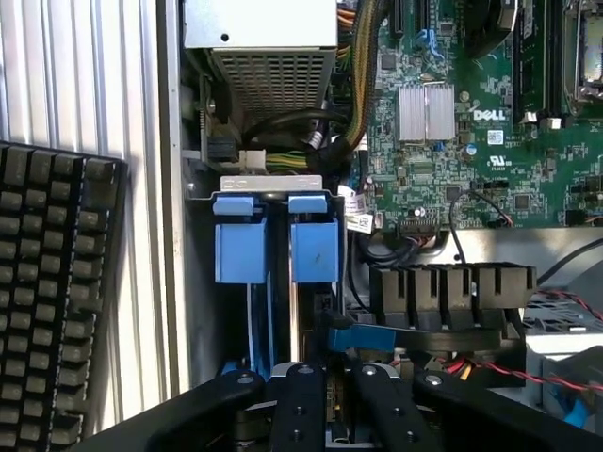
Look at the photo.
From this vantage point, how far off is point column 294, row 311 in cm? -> Approximately 17.2cm.
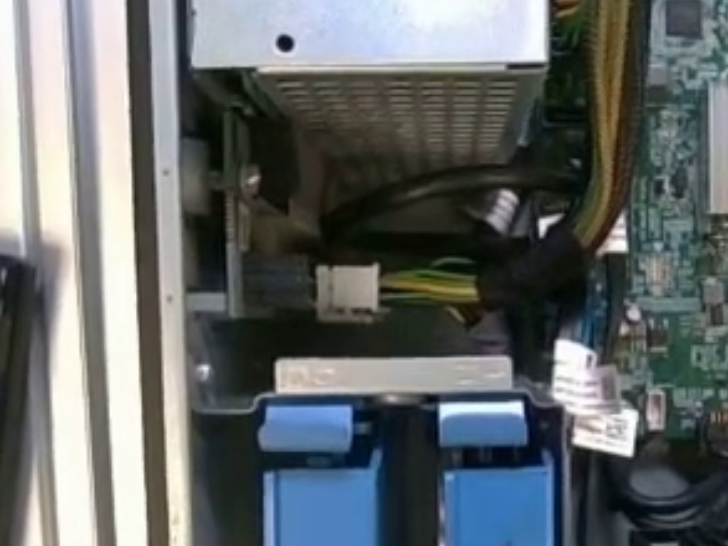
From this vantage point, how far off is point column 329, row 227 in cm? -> Approximately 25.5cm.
